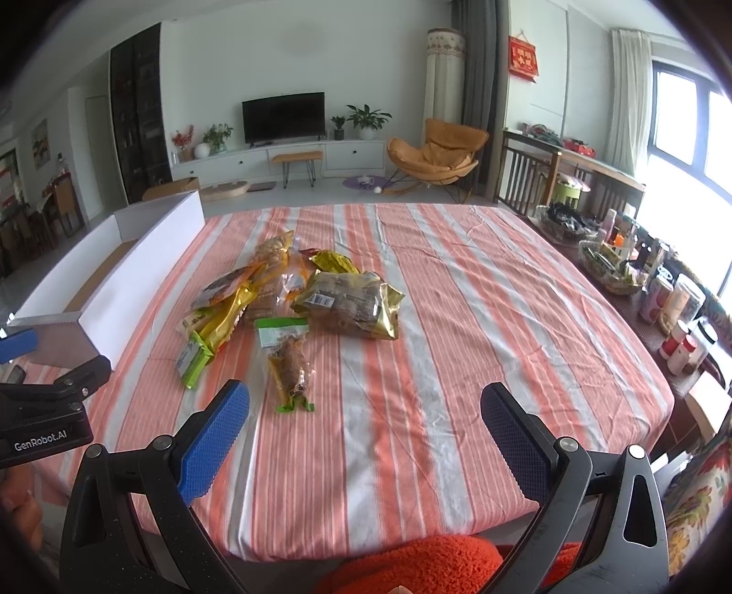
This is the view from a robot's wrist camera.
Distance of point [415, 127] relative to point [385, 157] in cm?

49

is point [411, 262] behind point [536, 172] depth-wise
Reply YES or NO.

NO.

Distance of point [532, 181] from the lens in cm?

172

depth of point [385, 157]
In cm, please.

263

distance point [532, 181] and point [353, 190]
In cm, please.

153

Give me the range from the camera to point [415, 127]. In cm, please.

254

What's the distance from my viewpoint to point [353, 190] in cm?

239

